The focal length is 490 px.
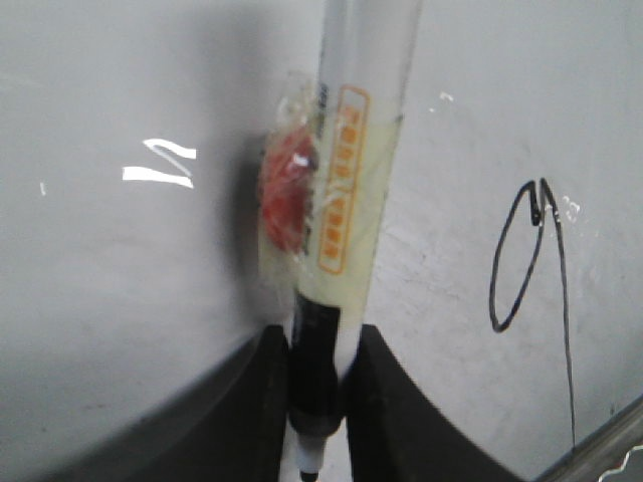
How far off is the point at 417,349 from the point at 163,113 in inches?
4.22

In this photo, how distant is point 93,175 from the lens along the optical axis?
104 millimetres

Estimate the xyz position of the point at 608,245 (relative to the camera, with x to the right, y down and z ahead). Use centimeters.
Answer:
(12.2, 1.0, 21.3)

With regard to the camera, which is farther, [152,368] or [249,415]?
[152,368]

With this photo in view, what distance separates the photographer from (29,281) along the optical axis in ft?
0.328

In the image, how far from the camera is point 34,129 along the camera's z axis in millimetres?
97

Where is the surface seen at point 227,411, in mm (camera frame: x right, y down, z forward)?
(-15, 29, 77)

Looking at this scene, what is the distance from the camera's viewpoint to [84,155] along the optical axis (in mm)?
102

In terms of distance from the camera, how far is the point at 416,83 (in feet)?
0.478

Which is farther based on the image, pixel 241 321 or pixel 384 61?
pixel 241 321

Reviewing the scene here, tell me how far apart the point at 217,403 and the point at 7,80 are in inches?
2.81

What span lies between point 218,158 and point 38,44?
0.133 ft

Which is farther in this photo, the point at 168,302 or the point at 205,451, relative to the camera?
the point at 168,302

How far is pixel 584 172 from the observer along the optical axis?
0.196 m

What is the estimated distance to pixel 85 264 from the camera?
105 millimetres

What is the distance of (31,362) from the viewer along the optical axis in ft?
0.333

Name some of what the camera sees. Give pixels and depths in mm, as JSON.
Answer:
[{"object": "marker", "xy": [352, 201], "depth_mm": 82}]
